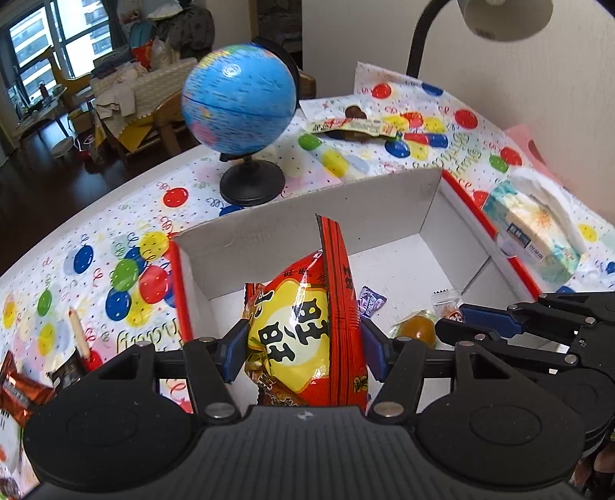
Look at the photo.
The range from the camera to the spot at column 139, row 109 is 55.0 in.
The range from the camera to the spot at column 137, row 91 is 51.2 in.
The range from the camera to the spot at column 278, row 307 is 5.2 in.
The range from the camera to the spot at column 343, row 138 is 19.1 in.
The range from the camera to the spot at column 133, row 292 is 12.3 in.
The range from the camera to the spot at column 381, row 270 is 12.9 in.
